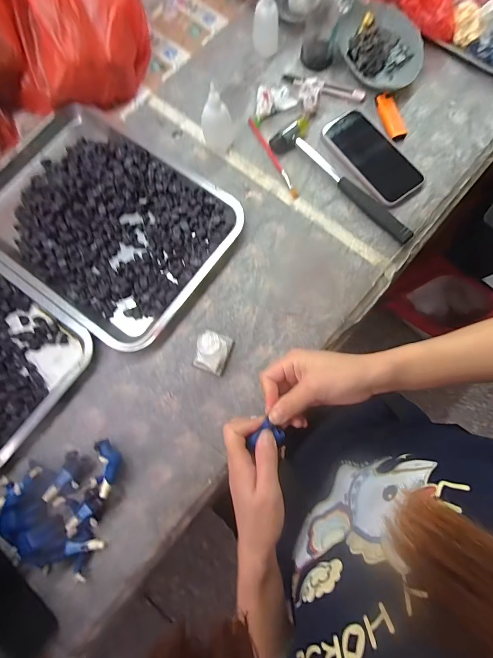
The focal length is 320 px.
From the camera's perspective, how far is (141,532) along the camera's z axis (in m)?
0.381

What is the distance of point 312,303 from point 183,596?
1121 millimetres

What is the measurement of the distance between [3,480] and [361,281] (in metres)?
0.530

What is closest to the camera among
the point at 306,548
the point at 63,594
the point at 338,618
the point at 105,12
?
the point at 338,618

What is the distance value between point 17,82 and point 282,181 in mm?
418

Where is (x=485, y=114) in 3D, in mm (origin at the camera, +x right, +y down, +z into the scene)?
(371, -333, 498)

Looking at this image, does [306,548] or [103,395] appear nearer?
[306,548]

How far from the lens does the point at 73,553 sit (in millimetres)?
371

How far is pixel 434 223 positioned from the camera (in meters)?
0.474

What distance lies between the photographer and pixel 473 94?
0.505 meters

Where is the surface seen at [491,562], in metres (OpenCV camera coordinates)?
(0.119, 0.113, 0.156)

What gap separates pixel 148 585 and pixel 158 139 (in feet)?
4.048

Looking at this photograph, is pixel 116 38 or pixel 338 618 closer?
pixel 338 618

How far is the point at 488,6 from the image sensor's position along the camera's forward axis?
0.465 meters

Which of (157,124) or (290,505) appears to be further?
(157,124)

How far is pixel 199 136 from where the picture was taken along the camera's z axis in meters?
0.494

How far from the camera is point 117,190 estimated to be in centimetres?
46.3

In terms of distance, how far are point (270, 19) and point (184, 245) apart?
1.221 feet

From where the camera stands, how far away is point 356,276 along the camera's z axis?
1.471ft

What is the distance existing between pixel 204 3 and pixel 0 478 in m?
0.792

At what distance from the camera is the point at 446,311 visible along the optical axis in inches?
38.27

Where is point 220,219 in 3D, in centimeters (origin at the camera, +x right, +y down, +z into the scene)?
(-3.7, -15.6, 45.6)

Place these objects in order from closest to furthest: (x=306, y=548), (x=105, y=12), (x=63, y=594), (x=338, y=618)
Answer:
1. (x=338, y=618)
2. (x=306, y=548)
3. (x=63, y=594)
4. (x=105, y=12)
